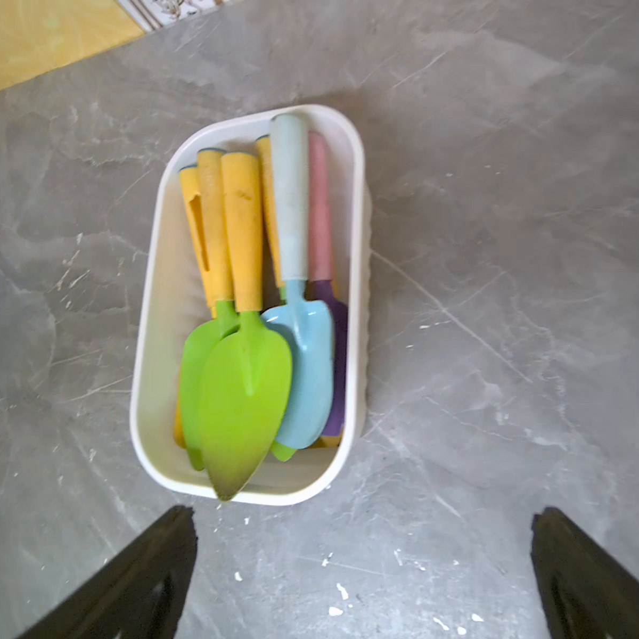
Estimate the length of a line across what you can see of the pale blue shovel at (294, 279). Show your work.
Real span: about 20.1 cm
Edges: (285, 114), (305, 447)
Span in the image = sqrt((305 - 285)^2 + (447 - 114)^2) = 334 px
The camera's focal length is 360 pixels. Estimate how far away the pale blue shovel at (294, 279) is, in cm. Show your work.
Depth = focal length * real span / span in the image = 360 * 20.1 / 334 = 21.7 cm
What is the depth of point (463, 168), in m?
0.281
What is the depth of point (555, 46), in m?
0.277
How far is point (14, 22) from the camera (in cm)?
41.6
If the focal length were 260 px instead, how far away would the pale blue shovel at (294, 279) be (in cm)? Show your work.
Depth = focal length * real span / span in the image = 260 * 20.1 / 334 = 15.6 cm
